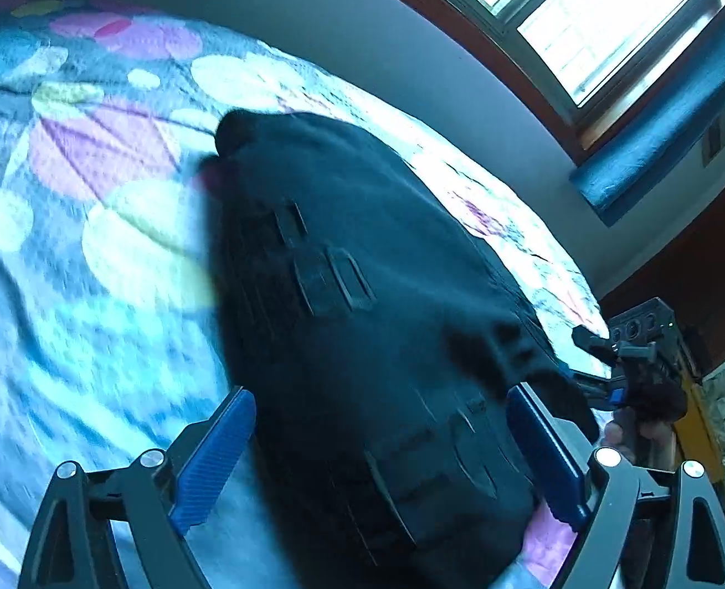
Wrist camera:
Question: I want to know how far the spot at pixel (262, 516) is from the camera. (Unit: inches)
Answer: The depth is 4.6 inches.

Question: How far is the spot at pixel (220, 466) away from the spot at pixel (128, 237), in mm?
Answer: Estimated: 142 millimetres.

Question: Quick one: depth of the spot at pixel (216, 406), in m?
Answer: It's about 0.139 metres away.

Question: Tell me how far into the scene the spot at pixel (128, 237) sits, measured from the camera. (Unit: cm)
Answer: 15.7 centimetres, roughly.

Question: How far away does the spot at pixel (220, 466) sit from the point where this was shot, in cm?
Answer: That's 8.4 centimetres.

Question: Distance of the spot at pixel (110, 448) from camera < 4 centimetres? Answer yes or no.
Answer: No

